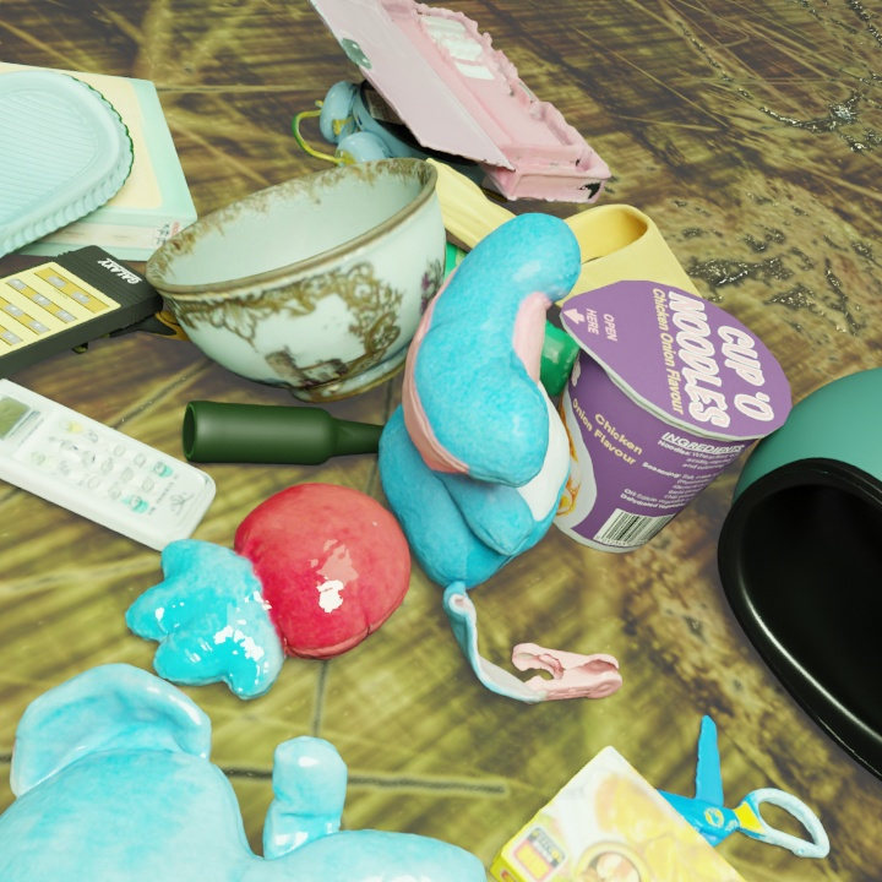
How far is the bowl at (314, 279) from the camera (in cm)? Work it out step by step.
Edges: (146, 275), (443, 275)
True span ≈ 15.9 cm
Apparent span = 443 − 146 = 297 px
Focal length ≈ 1120 px
Depth = focal length × true span ÷ apparent span = 1120 × 15.9 ÷ 297 = 60.0 cm
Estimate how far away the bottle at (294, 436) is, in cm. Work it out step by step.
Edges: (182, 430), (381, 434)
True span ≈ 10.7 cm
Apparent span = √((381 − 182)² + (434 − 430)²) = 199 px
Depth = focal length × true span ÷ apparent span = 1120 × 10.7 ÷ 199 = 60.2 cm
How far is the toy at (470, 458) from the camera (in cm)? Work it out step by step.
Edges: (522, 214), (494, 693)
True span ≈ 22.8 cm
Apparent span = √((522 − 494)² + (693 − 214)²) = 480 px
Depth = focal length × true span ÷ apparent span = 1120 × 22.8 ÷ 480 = 53.2 cm
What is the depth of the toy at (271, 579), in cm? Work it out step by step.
Edges: (153, 665), (404, 536)
True span ≈ 12.9 cm
Apparent span = √((404 − 153)² + (665 − 536)²) = 282 px
Depth = focal length × true span ÷ apparent span = 1120 × 12.9 ÷ 282 = 51.2 cm
